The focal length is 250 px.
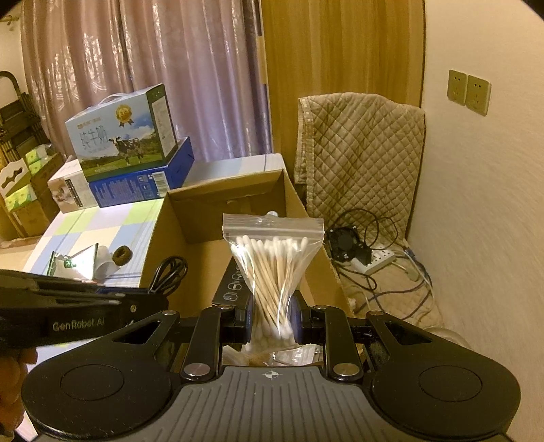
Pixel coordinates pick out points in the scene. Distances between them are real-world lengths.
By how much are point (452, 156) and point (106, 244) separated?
95.5cm

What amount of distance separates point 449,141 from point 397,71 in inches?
10.49

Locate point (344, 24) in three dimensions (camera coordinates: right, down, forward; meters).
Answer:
(0.208, -0.598, 0.512)

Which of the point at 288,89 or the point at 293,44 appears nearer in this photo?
the point at 293,44

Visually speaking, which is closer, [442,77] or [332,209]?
[442,77]

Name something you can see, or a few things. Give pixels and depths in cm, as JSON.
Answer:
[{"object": "box", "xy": [190, 218], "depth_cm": 45.9}, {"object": "quilted chair", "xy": [360, 150], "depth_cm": 71.8}]

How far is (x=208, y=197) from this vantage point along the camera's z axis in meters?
0.438

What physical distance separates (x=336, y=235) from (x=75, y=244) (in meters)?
0.823

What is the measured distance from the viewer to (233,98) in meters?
1.376

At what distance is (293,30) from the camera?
1.750ft

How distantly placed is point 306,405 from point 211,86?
163.1cm

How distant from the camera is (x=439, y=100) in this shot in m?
0.559

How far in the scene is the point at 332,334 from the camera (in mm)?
74

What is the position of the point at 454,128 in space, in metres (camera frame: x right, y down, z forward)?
(0.512, -0.301, 0.531)

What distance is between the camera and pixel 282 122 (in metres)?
0.721

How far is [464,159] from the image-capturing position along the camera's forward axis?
20.33 inches

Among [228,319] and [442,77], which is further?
[442,77]

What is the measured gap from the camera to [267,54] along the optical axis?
583 millimetres
